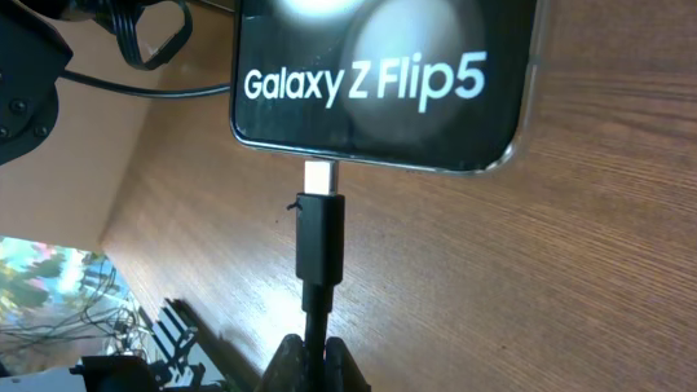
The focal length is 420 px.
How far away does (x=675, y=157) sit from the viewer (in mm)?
257

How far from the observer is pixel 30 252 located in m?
2.019

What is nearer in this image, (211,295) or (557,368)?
(557,368)

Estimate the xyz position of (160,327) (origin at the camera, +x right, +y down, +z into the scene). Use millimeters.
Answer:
(-247, 174, 532)

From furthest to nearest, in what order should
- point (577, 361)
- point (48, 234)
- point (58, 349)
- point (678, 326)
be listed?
point (58, 349) > point (48, 234) > point (577, 361) > point (678, 326)

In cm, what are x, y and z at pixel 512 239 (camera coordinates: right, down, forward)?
(11.5, 3.1, 30.2)

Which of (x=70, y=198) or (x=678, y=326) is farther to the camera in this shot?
(x=70, y=198)

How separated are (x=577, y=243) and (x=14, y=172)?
828 mm

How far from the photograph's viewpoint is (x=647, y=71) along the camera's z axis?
0.278 meters

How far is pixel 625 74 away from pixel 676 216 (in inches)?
3.86

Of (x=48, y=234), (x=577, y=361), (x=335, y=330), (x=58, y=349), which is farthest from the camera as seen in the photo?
(x=58, y=349)

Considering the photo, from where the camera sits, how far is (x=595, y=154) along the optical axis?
11.16 inches

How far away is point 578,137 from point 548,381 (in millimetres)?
159

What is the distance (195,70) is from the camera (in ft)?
2.308

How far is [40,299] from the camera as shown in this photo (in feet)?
7.060

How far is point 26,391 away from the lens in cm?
27.2

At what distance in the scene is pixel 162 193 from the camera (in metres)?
0.670

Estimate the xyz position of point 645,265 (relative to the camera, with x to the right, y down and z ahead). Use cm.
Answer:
(17.1, 4.0, 25.2)

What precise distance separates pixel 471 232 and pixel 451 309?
6.0 centimetres

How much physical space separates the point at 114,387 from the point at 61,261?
228.8 centimetres

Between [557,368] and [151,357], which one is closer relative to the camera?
[557,368]

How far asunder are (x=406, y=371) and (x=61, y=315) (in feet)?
8.556

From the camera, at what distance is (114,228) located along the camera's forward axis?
0.771m
